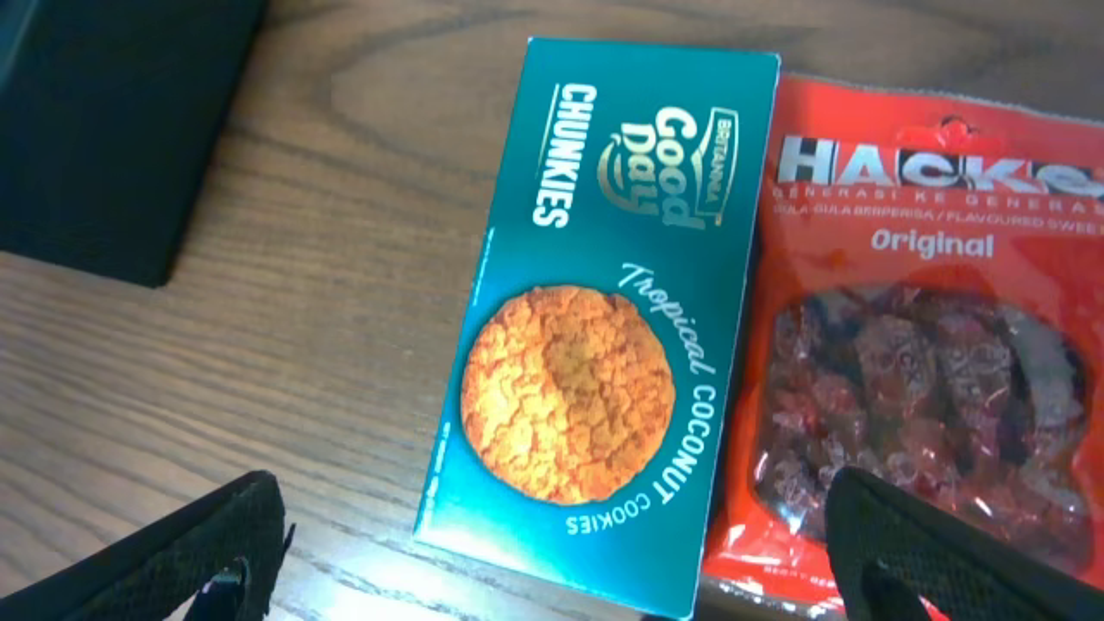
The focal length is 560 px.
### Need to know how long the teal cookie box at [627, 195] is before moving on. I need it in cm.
16.0

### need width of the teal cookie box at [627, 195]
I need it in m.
0.077

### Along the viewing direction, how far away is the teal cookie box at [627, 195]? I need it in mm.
165

